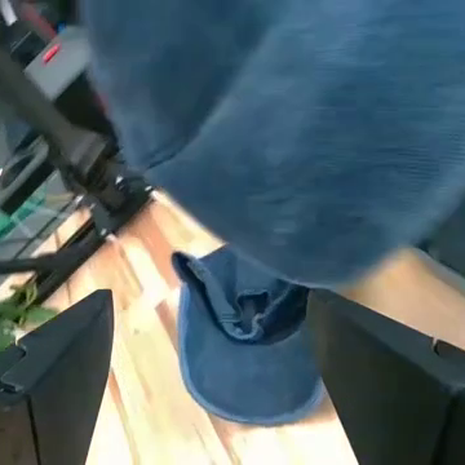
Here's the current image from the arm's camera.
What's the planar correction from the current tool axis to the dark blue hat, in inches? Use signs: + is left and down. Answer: (-2.1, +7.9)
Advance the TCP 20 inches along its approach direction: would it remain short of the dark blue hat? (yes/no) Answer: no
